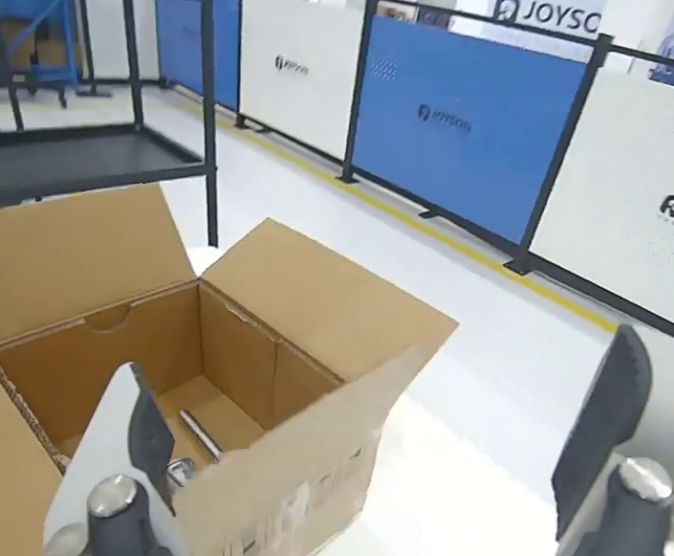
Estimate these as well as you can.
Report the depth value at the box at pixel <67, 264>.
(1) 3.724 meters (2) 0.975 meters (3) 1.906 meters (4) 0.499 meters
4
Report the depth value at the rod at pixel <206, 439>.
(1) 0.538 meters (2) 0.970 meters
1
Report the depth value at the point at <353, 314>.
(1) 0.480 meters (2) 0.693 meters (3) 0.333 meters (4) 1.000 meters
1
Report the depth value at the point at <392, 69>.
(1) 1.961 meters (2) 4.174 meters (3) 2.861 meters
3
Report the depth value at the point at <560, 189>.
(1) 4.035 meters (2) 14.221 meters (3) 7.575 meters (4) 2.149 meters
4
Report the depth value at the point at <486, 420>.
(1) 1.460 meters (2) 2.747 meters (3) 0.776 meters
1
